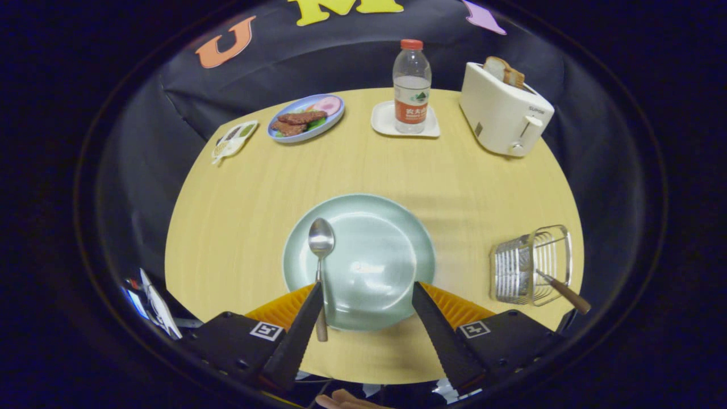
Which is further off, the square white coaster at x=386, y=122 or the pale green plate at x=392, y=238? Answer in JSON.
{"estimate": "square white coaster"}
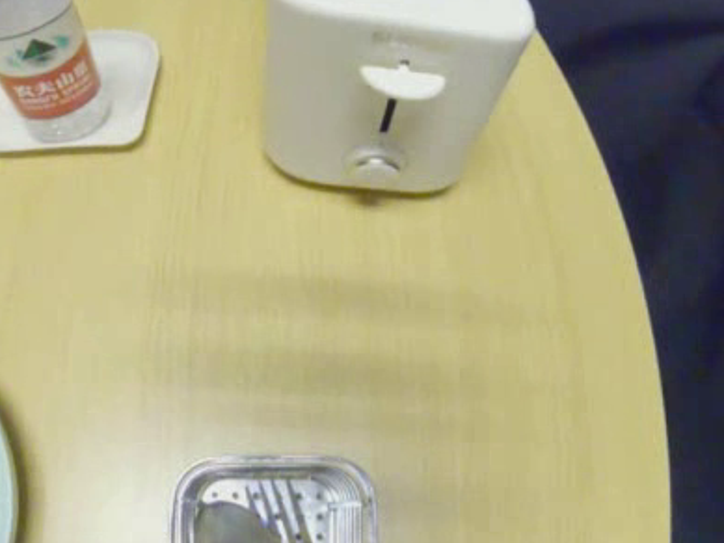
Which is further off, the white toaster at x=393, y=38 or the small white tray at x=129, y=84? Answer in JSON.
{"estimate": "small white tray"}
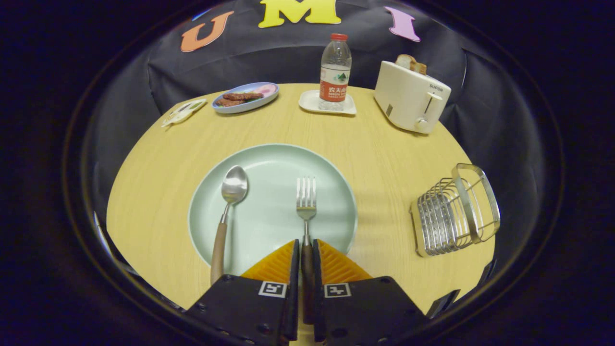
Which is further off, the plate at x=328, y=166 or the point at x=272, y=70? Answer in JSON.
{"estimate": "point at x=272, y=70"}
